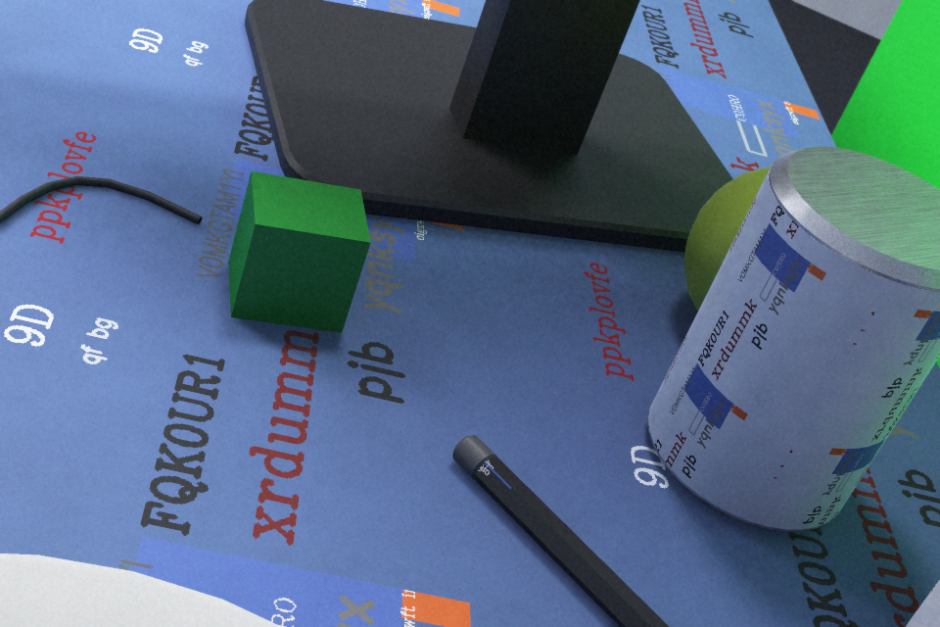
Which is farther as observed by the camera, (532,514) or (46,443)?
(532,514)

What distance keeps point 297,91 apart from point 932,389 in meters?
0.291

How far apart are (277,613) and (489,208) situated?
0.751ft

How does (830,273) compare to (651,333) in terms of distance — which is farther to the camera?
(651,333)

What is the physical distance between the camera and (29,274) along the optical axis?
45.0 cm

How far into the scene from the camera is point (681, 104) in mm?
693

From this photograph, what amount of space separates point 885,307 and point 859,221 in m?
0.027

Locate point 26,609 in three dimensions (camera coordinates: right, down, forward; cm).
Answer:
(-10.4, 7.0, 32.6)

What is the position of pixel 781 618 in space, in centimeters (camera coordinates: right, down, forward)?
(9.7, 9.5, 42.9)

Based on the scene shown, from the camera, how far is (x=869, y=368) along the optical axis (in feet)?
1.366

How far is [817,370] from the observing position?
41.9 cm

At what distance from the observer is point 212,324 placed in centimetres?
45.8

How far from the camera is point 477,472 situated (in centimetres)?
43.0

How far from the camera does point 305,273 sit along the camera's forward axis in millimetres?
458

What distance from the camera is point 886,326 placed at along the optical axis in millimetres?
407

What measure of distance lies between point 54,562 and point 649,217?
32.5cm

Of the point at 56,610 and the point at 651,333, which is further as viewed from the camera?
the point at 651,333
